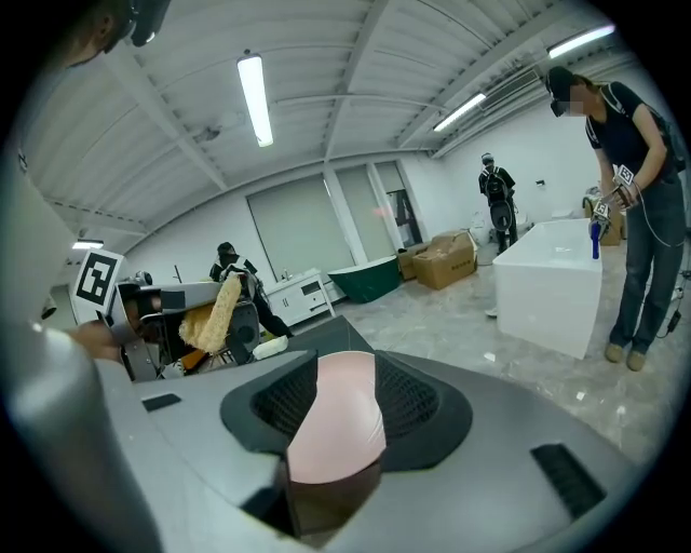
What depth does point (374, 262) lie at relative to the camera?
9.129 ft

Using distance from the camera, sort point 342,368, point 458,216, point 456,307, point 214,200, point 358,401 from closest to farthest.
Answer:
point 358,401 → point 342,368 → point 456,307 → point 214,200 → point 458,216

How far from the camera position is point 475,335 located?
108.0 centimetres

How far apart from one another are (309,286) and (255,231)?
1455 millimetres

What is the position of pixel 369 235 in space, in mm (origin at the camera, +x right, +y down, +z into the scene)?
(505, -775, 3346)

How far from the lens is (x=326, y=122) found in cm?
198.1

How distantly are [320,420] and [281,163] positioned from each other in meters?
3.397

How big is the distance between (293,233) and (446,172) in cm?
428.5

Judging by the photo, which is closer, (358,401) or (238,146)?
(358,401)

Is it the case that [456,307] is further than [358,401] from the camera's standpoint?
Yes

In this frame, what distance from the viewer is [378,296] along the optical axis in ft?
8.658

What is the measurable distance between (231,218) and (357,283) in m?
2.540

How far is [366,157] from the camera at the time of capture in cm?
312.6

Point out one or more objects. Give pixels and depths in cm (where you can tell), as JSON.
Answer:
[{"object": "scrubber", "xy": [221, 308], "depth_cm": 15.9}, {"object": "white block", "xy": [551, 275]}, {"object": "plate", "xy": [336, 433]}]

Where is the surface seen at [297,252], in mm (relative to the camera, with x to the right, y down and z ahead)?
(-900, -390, 2973)

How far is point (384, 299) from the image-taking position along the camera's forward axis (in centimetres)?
248.6

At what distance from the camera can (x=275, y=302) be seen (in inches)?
91.17

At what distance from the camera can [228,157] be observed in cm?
182.0
